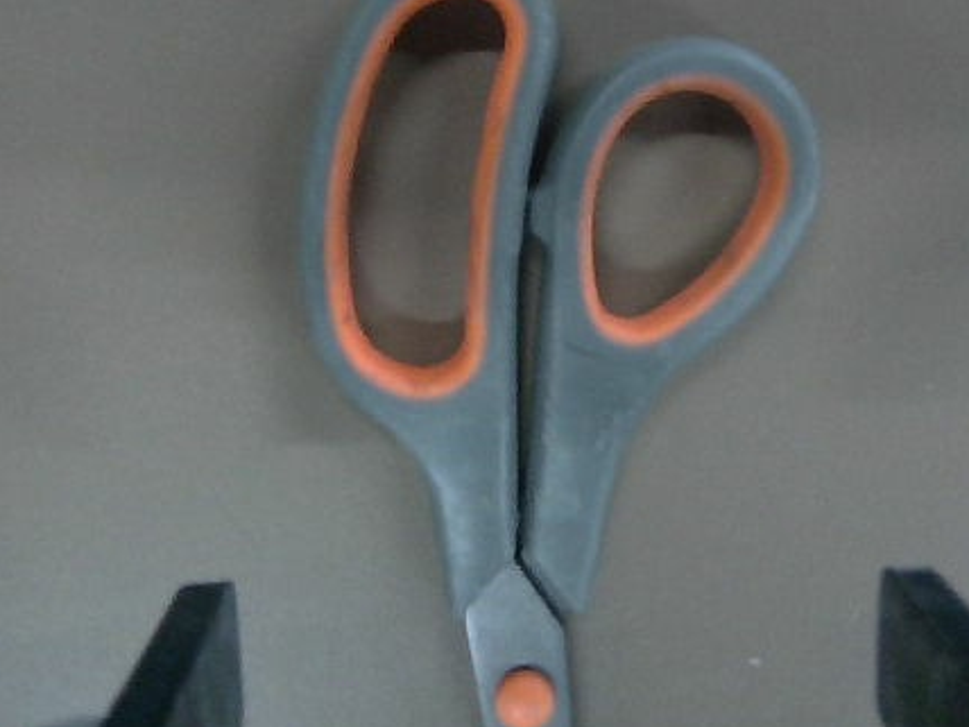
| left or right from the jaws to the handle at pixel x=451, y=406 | left |
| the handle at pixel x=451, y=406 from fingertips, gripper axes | 0.6 inches to the left; 1.1 inches up; 0.4 inches forward |
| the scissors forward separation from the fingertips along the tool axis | 0.7 inches |
